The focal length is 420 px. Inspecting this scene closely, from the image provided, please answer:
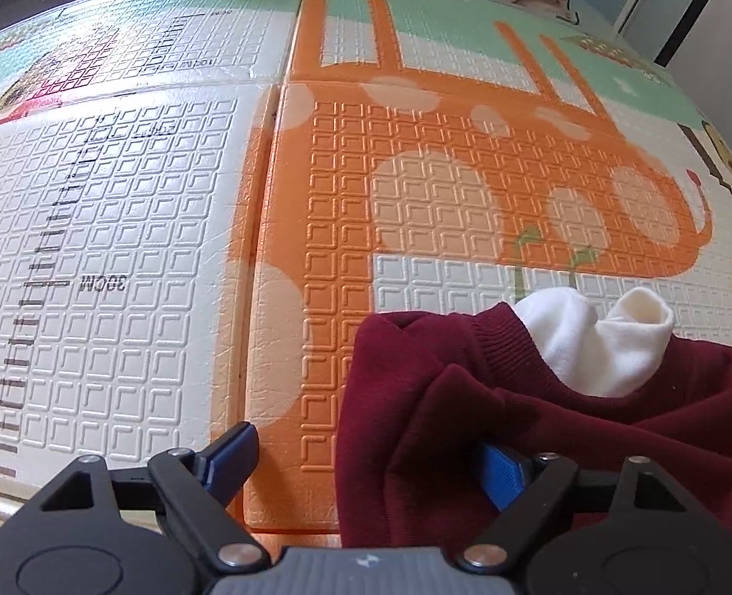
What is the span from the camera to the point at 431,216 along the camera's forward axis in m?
0.224

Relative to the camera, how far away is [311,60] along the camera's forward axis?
0.972ft

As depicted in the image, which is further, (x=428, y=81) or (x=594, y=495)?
(x=428, y=81)

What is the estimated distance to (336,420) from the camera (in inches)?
6.60

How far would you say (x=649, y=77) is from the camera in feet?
1.491

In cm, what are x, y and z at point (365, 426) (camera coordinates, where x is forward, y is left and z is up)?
(13.2, 0.0, -4.2)

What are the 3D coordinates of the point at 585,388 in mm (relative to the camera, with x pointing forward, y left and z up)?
(159, -94, -38)

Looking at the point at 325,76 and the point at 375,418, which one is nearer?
the point at 375,418

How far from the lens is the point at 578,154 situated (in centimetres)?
28.2

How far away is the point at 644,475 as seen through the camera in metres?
0.074

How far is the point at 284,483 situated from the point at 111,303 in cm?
11.9

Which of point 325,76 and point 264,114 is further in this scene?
point 325,76

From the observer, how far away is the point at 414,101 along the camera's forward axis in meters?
0.276

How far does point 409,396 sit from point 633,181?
28.2 cm

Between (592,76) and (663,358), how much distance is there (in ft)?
1.258

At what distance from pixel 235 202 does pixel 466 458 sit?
167 mm

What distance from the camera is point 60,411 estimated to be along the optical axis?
0.149 meters

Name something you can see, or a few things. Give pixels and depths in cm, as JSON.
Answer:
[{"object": "foam play mat", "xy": [139, 271], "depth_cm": 18.6}]
